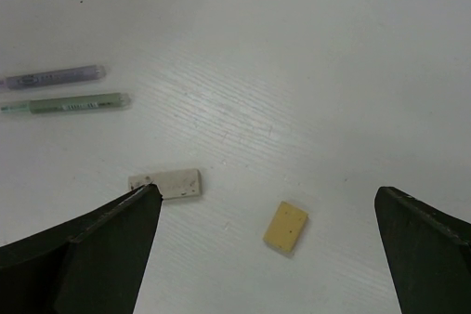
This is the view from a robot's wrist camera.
- camera range to the grey-green pen at x=114, y=99: 12 in
- the pale eraser at x=176, y=183 distance from lens: 11 in
- 3D distance between the yellow eraser at x=288, y=223 and the grey-green pen at x=114, y=99: 7 in
